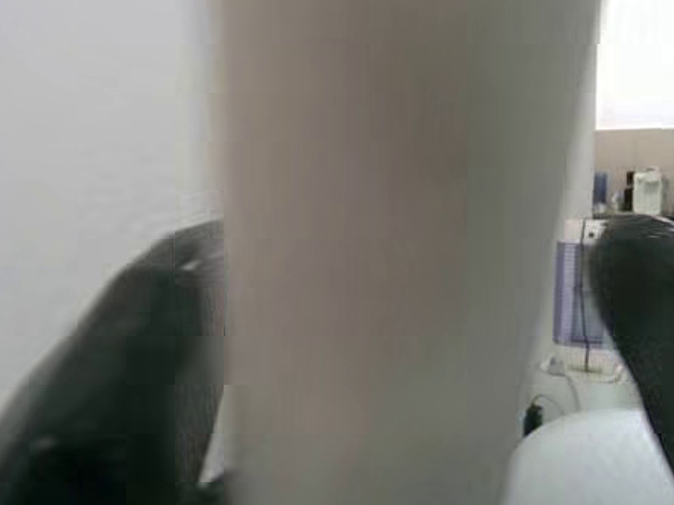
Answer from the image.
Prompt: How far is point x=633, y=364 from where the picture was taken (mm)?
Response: 81

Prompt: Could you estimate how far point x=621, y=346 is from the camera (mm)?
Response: 84

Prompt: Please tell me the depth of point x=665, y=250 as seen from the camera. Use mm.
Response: 74

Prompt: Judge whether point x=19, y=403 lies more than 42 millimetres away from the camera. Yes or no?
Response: yes

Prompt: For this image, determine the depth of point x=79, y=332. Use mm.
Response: 66

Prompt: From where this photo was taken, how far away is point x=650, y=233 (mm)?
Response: 77

